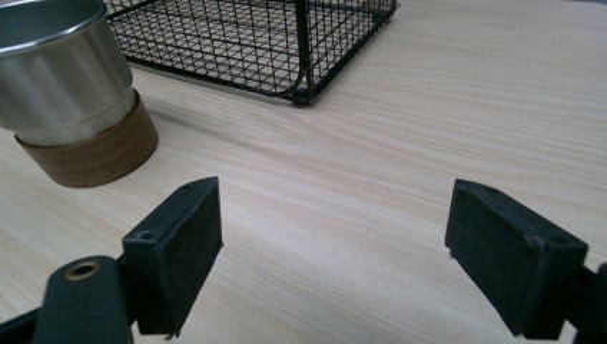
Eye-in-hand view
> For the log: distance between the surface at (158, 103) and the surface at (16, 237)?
12.8 centimeters
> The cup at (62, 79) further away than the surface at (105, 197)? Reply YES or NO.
NO
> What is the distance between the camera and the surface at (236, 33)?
33.5 centimeters
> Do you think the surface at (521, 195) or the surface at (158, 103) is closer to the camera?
the surface at (521, 195)
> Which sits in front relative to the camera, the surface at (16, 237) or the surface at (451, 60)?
the surface at (16, 237)
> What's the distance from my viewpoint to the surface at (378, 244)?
14.9 centimeters
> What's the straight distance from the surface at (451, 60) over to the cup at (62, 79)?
27.9 centimeters
